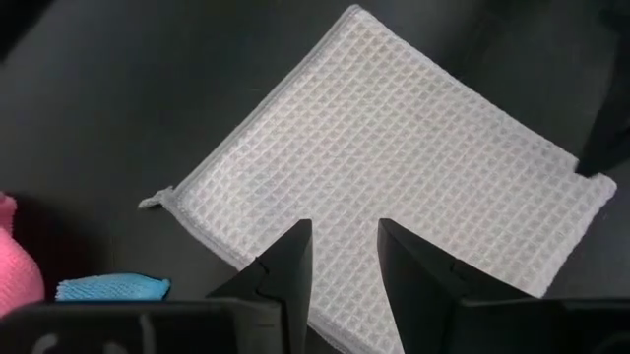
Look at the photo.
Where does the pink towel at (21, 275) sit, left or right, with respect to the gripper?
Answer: left
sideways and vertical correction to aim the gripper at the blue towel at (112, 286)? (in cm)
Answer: 12.2cm to the left, 5.8cm down
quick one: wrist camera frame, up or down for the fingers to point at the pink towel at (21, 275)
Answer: down
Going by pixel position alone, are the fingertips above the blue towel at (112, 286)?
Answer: yes
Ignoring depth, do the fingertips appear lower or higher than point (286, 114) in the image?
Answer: lower
